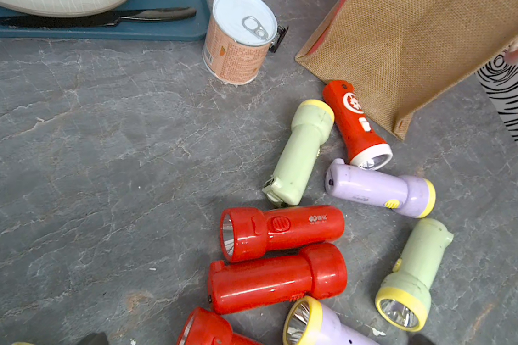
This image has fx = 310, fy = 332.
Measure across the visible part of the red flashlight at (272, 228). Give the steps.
Real size ~ 12.1 cm
Opposite edges: (220, 237), (343, 216)
Size in pixels = sqrt((343 - 220)**2 + (237 - 216)**2) = 125 px
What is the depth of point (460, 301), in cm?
35.8
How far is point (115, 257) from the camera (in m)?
0.259
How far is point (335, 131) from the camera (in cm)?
40.0
